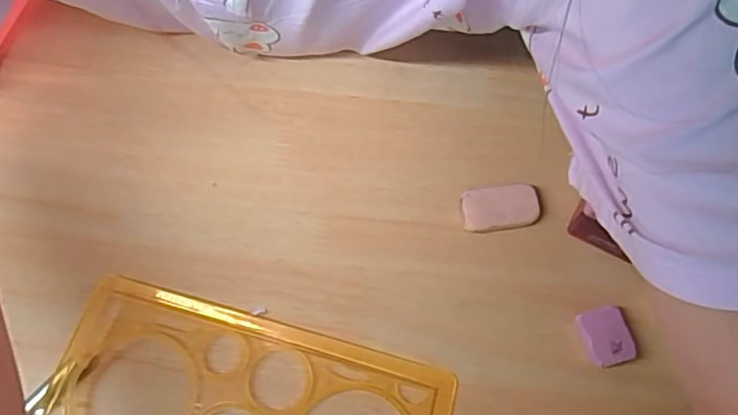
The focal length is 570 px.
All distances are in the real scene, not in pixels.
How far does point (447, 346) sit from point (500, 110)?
162 millimetres

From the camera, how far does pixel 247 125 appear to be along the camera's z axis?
37.7cm

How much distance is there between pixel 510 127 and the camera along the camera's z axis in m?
0.374

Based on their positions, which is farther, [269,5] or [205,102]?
[205,102]

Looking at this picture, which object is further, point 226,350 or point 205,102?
point 205,102

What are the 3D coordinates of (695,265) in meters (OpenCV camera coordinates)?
(0.093, 0.017, 0.160)

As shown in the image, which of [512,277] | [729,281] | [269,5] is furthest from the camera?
[512,277]

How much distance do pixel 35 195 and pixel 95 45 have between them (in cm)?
11.6

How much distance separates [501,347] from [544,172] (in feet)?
0.372

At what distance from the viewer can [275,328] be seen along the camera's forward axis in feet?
1.058

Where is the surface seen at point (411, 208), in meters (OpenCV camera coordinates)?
(0.026, 0.000, 0.353)

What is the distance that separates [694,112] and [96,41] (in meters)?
0.384

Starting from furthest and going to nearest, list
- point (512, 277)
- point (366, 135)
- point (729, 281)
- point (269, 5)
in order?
1. point (366, 135)
2. point (512, 277)
3. point (269, 5)
4. point (729, 281)

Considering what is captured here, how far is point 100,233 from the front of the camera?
34.5cm

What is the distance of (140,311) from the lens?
0.327m

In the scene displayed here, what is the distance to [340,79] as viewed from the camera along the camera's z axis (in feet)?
1.278

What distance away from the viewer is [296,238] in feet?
1.133

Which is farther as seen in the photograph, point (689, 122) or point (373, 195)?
point (373, 195)

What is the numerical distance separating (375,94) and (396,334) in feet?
0.525

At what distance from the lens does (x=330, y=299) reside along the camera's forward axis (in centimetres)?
32.9

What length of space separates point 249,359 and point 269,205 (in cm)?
9.3

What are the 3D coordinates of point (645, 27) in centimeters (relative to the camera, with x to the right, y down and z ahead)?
(8.0, -5.2, 16.0)

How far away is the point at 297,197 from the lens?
356 mm
